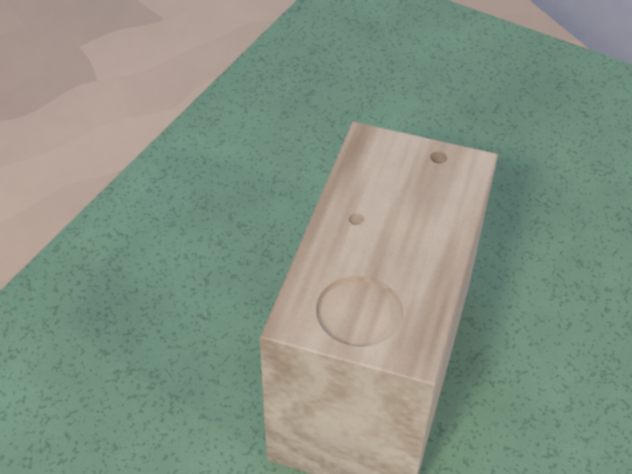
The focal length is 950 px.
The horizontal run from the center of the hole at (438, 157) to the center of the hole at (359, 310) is 7 centimetres.
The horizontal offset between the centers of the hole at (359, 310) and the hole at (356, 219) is 4 centimetres.
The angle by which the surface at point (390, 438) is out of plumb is 0 deg.
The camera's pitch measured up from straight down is 40 deg.
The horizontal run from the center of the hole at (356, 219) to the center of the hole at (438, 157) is 4 centimetres.
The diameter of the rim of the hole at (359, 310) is 3 centimetres.
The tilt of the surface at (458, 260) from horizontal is 0 deg.
